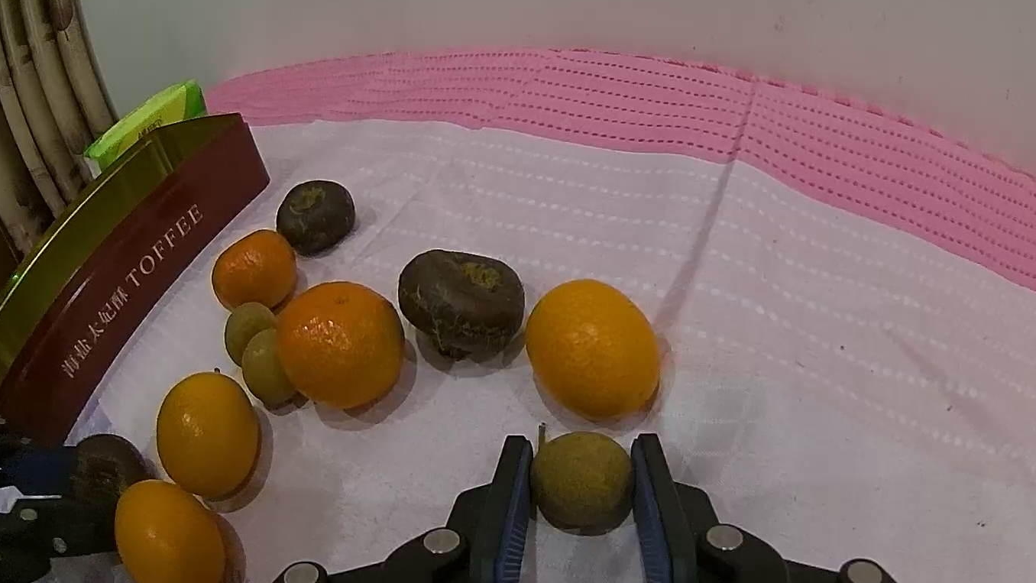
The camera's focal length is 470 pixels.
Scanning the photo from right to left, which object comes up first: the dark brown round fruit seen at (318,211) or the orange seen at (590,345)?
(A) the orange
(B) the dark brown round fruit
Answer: A
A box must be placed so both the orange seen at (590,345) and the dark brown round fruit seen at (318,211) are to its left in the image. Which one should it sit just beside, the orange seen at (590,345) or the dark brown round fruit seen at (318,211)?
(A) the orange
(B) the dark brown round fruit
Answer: A
